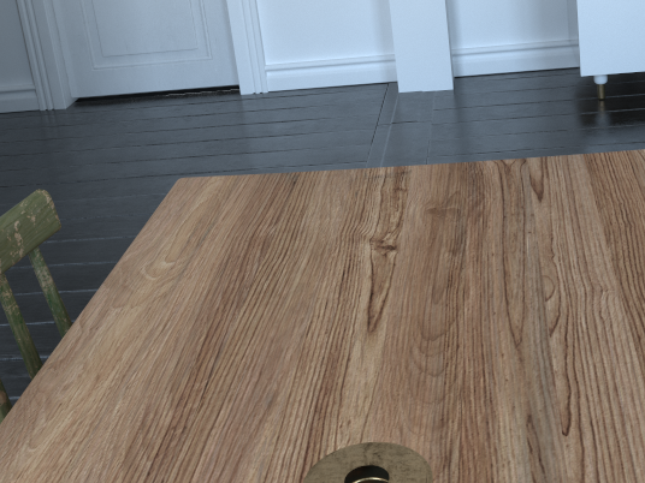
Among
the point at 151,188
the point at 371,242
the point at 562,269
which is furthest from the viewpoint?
the point at 151,188

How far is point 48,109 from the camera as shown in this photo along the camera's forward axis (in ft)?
15.6

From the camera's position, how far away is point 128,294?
4.06 ft

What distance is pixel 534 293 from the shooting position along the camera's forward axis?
112 cm

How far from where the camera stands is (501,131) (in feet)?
12.2

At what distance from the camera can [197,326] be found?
115 cm

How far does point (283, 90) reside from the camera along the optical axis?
4.56m

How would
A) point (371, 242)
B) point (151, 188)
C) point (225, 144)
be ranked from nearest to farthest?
1. point (371, 242)
2. point (151, 188)
3. point (225, 144)

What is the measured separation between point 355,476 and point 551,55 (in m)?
4.04

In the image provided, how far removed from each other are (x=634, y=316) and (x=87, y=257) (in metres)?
2.35

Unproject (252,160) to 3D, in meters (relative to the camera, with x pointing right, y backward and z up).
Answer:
(-0.25, -3.78, 0.29)

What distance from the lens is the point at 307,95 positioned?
4453mm

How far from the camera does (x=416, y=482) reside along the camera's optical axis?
470 millimetres

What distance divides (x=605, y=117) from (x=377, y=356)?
290 cm

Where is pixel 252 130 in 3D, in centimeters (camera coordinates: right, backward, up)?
(-27, -410, 43)

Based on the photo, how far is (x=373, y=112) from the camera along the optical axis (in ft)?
13.5

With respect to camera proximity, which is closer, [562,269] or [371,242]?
[562,269]

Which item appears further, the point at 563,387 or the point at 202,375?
the point at 202,375

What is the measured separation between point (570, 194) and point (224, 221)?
0.45 meters

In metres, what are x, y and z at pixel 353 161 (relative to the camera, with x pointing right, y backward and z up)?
(0.11, -3.64, 0.28)

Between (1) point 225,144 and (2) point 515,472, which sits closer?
(2) point 515,472

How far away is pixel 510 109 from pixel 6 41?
226 centimetres

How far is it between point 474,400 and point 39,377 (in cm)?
43
